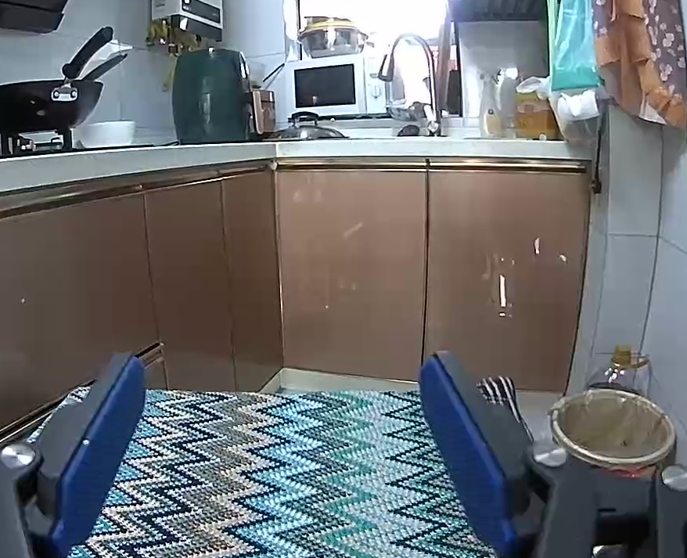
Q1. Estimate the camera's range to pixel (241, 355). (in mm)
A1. Around 1263 millimeters.

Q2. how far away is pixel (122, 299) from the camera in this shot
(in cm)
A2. Around 80 centimeters.

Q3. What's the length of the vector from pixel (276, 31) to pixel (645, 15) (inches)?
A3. Around 59 inches.

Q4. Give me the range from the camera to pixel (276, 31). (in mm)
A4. Around 1822 millimeters.

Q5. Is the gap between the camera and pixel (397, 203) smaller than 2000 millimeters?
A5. Yes.

